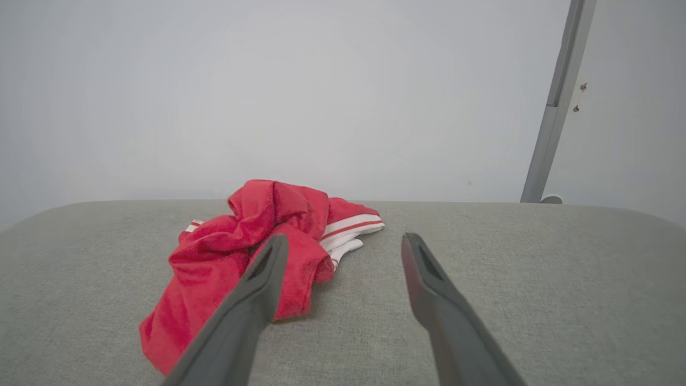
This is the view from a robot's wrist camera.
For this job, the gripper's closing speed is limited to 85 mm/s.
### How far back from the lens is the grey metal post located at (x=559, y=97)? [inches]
20.1 in

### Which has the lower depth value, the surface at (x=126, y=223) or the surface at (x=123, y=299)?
The surface at (x=123, y=299)

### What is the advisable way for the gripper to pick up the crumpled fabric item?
Pinch a raised fold of the fabric firmly and lift it slowly.

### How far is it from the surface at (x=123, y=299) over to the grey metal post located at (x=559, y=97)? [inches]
28.6 in

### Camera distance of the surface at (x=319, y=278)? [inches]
9.5 in

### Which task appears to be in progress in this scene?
Possibly picking up or folding a garment

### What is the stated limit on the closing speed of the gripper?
85 mm/s

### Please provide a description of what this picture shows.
A crumpled red cloth item with white striped trim lies on a grey surface before two gripper fingers, with a pale wall and a grey metal post behind it.

